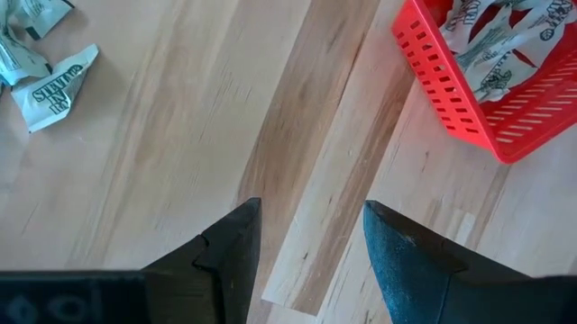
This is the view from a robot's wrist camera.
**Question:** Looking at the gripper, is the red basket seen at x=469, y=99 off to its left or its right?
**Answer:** right

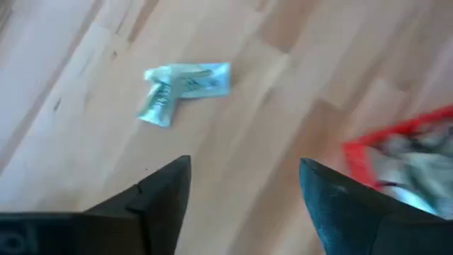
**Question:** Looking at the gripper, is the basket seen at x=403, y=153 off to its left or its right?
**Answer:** right

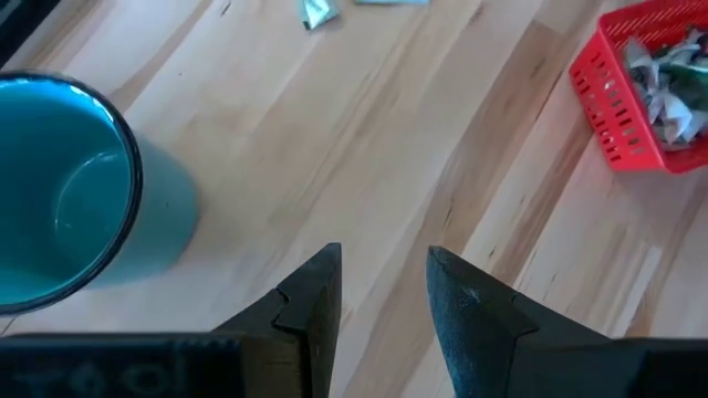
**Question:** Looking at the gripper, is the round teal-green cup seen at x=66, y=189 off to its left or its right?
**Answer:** left

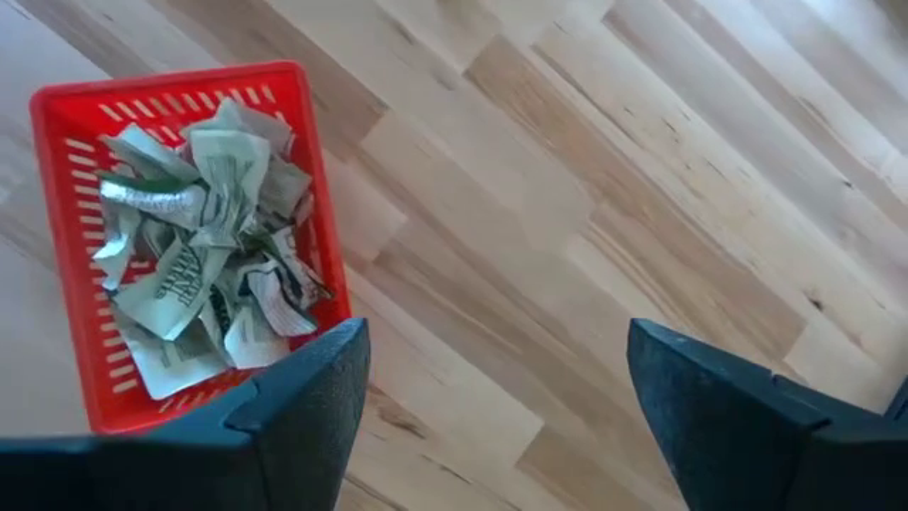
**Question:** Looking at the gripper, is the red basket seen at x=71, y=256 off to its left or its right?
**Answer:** left

